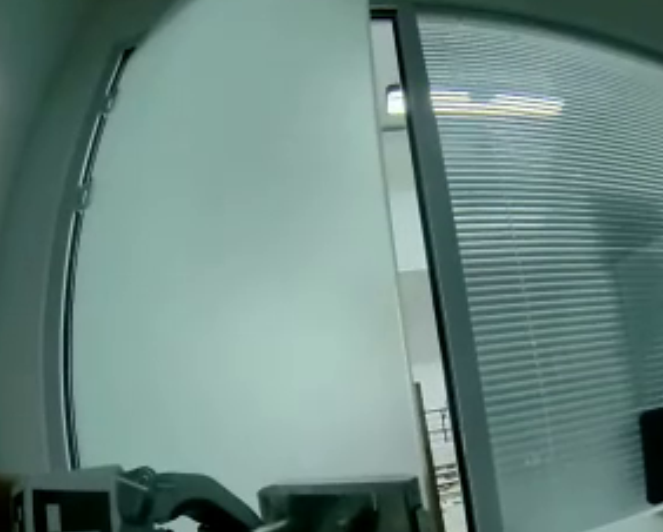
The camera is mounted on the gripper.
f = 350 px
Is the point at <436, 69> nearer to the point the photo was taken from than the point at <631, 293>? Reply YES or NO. NO.
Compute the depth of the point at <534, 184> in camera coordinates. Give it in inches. 32.0 in.
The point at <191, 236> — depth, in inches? 33.0 in.
